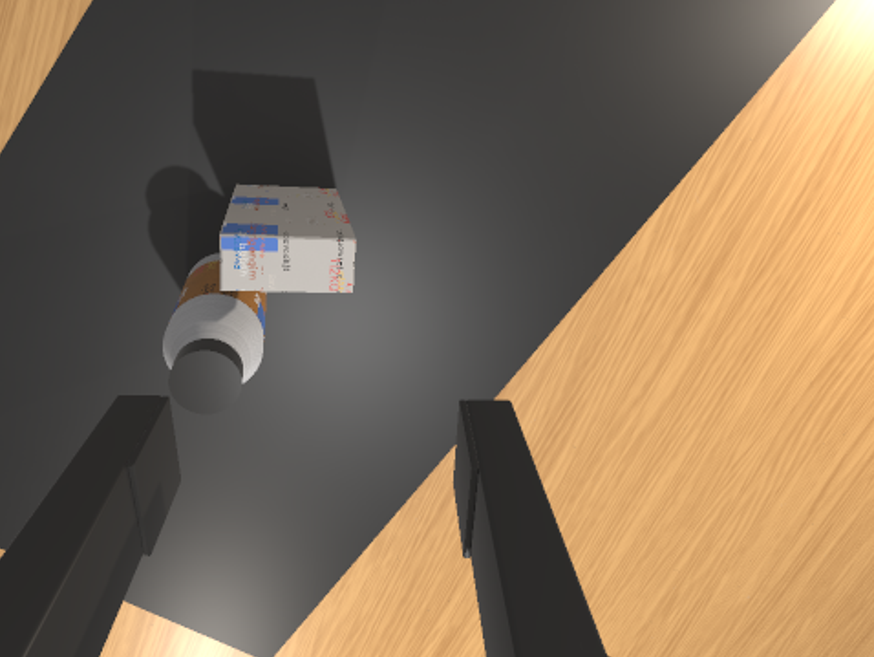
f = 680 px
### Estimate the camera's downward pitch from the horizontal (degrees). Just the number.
64

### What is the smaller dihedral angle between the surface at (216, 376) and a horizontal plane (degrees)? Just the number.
0

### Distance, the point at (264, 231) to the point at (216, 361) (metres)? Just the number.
0.058

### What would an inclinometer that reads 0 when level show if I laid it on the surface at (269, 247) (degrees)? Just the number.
1

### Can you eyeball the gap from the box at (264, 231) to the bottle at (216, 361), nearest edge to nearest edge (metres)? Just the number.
0.016

